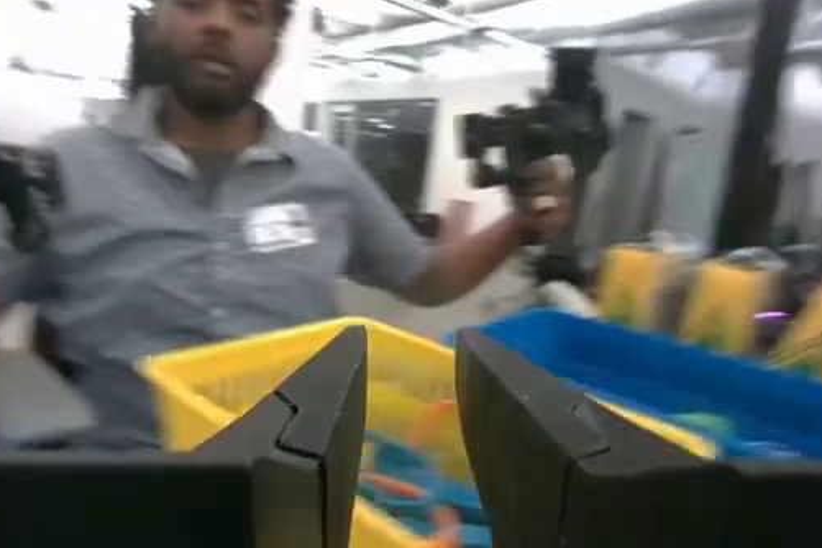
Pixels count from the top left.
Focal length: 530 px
Teleop check — nudging the hand 0.08 meters forward, would it still be short of the blue basket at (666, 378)?
=> Yes.
Looking at the image, is the blue basket situated on the gripper's left or right?
=> right
